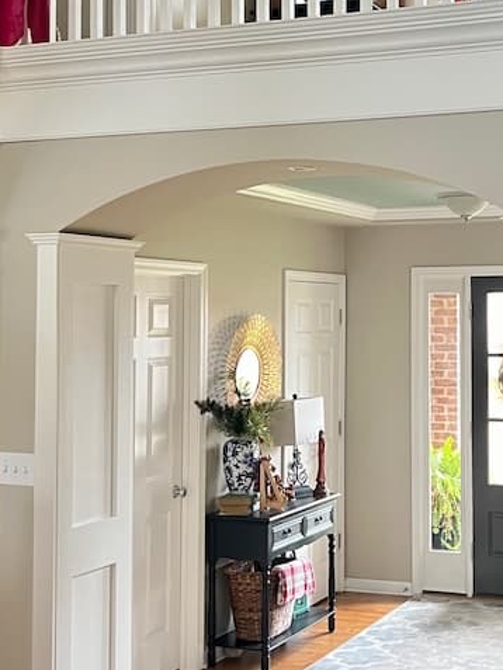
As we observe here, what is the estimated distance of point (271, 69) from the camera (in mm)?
3965

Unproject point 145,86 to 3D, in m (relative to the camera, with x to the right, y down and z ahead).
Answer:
(-0.37, -0.86, 4.17)

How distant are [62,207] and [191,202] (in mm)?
506

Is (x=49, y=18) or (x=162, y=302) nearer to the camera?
(x=49, y=18)

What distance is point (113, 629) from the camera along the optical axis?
464cm

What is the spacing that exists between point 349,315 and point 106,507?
3.59 metres

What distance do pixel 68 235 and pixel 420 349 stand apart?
3790 millimetres

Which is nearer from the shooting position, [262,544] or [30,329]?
[30,329]

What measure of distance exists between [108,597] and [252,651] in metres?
1.82

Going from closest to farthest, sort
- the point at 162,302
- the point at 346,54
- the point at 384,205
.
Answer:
the point at 346,54 < the point at 162,302 < the point at 384,205

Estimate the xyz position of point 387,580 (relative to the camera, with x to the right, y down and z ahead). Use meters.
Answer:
(0.87, 1.56, 7.80)

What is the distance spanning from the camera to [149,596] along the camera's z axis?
19.1 feet

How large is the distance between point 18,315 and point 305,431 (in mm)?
2455

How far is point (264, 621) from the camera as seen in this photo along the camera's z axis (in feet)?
19.7

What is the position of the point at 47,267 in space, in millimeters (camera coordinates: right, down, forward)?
(-728, -243, 4369)

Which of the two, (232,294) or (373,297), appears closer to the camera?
(232,294)

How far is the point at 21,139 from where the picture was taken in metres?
4.40

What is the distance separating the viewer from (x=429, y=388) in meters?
7.70

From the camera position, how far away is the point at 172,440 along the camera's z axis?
599 centimetres

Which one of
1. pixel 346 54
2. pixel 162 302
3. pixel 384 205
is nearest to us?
pixel 346 54

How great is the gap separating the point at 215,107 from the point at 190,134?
135 mm

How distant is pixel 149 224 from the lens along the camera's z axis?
184 inches

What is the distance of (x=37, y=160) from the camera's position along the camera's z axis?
4.39 meters
